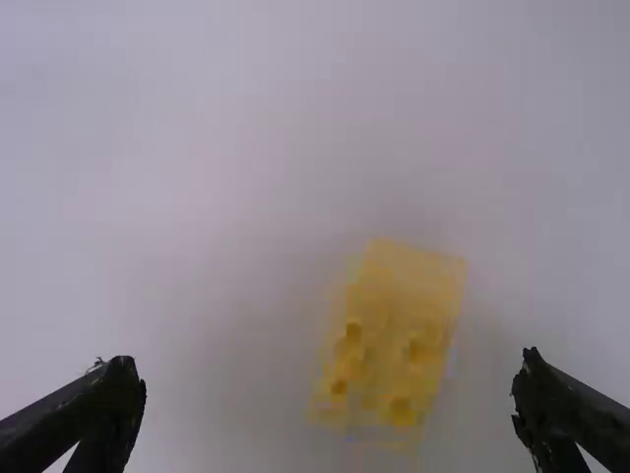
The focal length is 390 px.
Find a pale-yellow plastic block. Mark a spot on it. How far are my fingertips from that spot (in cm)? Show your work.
Where the fingertips would meet: pixel (325, 379), depth ~ 9.5 cm
Pale-yellow plastic block: pixel (397, 310), depth ~ 12.9 cm
Forward = object depth - fingertip depth = 12.9 - 9.5 = 3.4 cm
Right of the fingertips ~ 2.4 cm
Down from the fingertips ~ -1.1 cm
Straight-line distance = sqrt(forward**2 + right**2 + down**2) = sqrt(3.4**2 + 2.4**2 + (-1.1)**2) = 4.3 cm
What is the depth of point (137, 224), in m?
0.148
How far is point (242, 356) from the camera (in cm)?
13.9
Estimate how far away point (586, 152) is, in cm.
12.0
